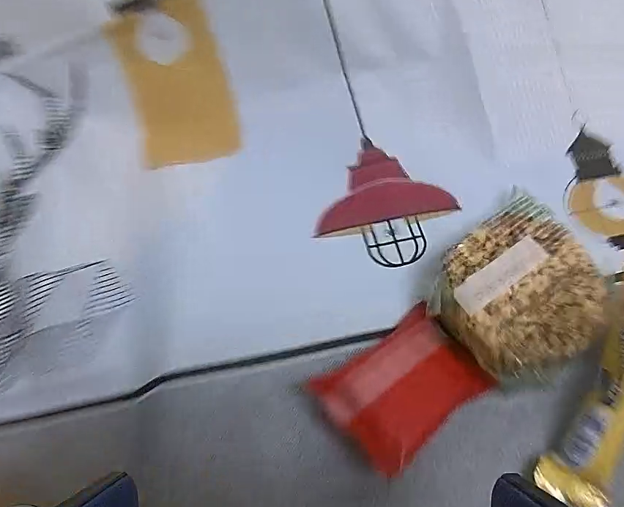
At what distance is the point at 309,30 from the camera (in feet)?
0.985

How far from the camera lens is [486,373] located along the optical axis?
237mm

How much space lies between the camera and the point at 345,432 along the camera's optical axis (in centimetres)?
23.6

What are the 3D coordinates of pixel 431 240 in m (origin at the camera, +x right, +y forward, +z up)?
(0.062, 0.284, 0.008)

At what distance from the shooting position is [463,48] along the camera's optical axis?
0.302m

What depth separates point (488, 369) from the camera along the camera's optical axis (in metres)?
0.231

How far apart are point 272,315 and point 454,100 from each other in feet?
0.535

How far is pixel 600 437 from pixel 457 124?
7.40 inches

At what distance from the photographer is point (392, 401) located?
0.224 meters

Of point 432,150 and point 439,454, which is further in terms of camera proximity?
point 432,150

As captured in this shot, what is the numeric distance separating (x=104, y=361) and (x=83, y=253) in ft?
0.226

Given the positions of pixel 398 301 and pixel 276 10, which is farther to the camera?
pixel 276 10

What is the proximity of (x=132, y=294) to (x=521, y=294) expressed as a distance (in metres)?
0.197

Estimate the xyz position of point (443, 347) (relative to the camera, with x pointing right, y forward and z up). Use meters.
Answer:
(0.060, 0.241, -0.042)

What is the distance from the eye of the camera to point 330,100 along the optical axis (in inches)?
12.22

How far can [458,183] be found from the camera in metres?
0.297

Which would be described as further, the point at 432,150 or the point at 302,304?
the point at 432,150

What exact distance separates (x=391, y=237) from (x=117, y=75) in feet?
0.625

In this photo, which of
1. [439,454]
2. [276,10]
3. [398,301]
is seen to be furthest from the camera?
[276,10]

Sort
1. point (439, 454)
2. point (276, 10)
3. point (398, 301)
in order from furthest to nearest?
point (276, 10) → point (398, 301) → point (439, 454)

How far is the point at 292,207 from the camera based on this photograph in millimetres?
298

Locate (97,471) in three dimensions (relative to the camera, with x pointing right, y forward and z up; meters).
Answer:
(-0.108, 0.241, -0.105)

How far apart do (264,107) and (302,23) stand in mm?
55
